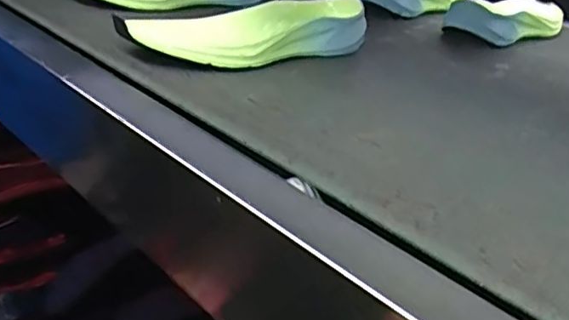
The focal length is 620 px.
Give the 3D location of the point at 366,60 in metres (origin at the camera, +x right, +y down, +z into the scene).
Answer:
(0.090, -0.110, 0.679)

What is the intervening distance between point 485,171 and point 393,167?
0.07 metres

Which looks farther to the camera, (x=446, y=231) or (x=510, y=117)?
(x=510, y=117)

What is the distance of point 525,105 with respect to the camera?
57.6 centimetres

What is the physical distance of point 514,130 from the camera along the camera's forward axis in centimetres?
51.2

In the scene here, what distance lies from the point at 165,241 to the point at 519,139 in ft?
1.14

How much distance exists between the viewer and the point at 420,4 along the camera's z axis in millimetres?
893

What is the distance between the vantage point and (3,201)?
3.598 ft

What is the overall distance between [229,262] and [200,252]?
33mm

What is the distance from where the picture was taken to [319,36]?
2.095 ft

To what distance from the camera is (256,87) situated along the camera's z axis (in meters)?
0.54

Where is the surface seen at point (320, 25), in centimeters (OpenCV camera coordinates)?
(3.7, -14.0, 64.2)

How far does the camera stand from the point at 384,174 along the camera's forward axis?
0.41 m

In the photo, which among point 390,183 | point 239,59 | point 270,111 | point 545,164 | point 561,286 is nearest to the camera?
point 561,286

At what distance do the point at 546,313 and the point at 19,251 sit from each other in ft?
3.74

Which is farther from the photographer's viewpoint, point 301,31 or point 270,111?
point 301,31

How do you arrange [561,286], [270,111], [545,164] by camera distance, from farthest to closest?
[270,111]
[545,164]
[561,286]

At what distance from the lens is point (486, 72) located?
2.240ft

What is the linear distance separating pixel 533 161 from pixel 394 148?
0.344ft

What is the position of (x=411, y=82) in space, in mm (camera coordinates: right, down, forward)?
(125, -77, 611)

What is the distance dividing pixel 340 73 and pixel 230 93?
0.14 meters

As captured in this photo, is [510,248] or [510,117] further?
[510,117]

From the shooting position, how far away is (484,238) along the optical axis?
0.35m
